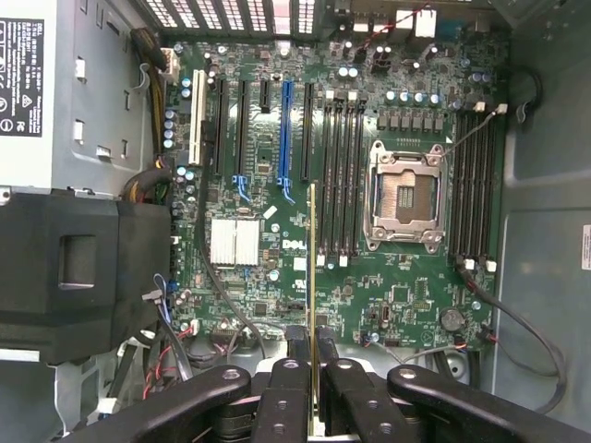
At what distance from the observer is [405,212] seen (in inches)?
13.55

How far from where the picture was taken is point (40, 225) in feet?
0.655

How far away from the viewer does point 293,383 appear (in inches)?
3.96

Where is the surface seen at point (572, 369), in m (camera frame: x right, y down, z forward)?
(0.195, 0.100, 0.251)

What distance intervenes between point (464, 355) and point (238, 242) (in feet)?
0.836

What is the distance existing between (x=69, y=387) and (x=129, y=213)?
0.385 feet

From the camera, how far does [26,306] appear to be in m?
0.203

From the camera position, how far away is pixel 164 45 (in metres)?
0.344

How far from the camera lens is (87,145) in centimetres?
23.7

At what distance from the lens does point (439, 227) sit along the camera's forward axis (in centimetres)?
34.4

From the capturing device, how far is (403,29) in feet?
1.043

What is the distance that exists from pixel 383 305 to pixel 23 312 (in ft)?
0.922

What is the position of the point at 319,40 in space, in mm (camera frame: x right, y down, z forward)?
(23, -177, 344)

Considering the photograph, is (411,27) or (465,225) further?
(465,225)

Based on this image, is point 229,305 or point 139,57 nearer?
point 139,57

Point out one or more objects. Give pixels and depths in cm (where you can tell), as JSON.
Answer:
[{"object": "motherboard", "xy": [277, 278], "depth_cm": 34.9}, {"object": "ram stick", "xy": [313, 268]}]

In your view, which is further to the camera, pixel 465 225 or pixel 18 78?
pixel 465 225

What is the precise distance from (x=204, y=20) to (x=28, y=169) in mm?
203
